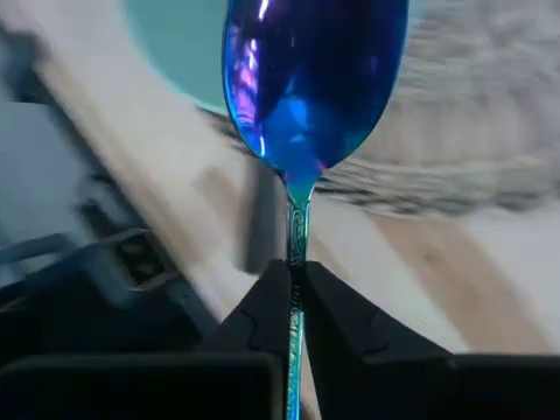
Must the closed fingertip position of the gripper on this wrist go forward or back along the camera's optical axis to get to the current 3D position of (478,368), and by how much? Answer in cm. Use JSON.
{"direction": "back", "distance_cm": 7.4}

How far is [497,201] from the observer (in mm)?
208

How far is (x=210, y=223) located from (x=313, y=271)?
19.6cm

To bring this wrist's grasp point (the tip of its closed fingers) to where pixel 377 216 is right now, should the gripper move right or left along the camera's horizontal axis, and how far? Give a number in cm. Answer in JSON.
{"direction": "right", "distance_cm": 5.5}

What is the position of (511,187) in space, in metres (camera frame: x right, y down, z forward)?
(0.122, -0.012, 0.205)

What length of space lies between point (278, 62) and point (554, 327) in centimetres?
22.0

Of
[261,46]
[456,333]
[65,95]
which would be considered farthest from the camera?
[65,95]

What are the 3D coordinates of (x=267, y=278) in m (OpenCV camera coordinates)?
(-0.003, 0.016, 0.091)

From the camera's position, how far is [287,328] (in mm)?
67

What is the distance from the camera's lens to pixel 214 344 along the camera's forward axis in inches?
2.37

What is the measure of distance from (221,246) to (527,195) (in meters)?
0.20

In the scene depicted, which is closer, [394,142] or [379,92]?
[379,92]

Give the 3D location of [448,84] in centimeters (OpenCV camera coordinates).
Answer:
(8.9, -6.7, 20.5)

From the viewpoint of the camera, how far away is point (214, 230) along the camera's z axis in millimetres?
282

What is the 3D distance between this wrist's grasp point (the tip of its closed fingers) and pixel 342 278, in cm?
15.1

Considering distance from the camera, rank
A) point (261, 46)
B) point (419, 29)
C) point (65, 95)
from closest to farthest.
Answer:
point (261, 46)
point (419, 29)
point (65, 95)

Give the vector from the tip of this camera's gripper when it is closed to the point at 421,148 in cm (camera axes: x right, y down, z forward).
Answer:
(7.5, -5.4, 10.8)

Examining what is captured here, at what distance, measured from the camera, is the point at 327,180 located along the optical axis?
0.784 feet

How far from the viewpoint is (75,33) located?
0.949 feet

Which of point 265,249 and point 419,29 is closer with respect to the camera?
point 419,29

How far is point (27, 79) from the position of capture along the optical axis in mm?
317

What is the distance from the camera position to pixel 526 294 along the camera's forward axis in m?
0.22

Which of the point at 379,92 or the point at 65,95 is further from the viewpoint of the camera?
the point at 65,95

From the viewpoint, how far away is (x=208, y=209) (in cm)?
28.0

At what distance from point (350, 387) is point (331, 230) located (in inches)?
7.39

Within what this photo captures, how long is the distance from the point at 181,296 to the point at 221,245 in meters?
0.06

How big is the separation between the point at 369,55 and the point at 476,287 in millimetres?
179
